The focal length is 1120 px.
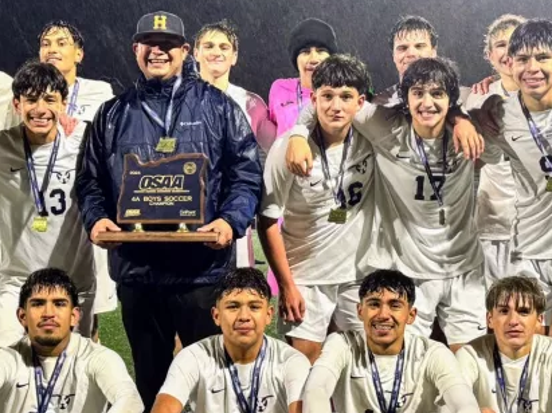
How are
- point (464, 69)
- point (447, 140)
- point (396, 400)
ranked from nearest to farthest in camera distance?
point (396, 400), point (447, 140), point (464, 69)

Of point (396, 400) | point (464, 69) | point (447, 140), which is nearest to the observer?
point (396, 400)

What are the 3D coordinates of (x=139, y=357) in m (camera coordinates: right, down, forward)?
(-0.54, 0.60, 4.44)

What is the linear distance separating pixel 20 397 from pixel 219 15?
3442 centimetres

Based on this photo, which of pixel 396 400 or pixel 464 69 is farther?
pixel 464 69

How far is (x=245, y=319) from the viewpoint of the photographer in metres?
3.77

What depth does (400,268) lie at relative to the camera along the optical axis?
459cm

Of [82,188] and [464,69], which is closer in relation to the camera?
[82,188]

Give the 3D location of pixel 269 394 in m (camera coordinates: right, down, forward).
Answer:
(-0.02, 0.64, 3.82)

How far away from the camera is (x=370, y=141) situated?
4.64 metres

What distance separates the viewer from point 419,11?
34457mm

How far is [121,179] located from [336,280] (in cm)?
100

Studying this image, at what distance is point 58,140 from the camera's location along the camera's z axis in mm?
4777

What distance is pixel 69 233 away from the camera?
4739 mm

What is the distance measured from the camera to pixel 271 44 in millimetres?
36347

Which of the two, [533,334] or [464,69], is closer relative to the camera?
[533,334]

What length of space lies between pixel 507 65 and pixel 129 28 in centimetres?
3196

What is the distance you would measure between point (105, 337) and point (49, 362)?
5.37 meters

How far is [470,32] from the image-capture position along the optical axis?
33.5 metres

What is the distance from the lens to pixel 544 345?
13.1ft

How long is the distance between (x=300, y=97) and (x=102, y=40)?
103 feet

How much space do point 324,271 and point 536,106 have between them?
3.66ft

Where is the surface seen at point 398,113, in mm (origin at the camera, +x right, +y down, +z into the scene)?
(501, -383, 4607)
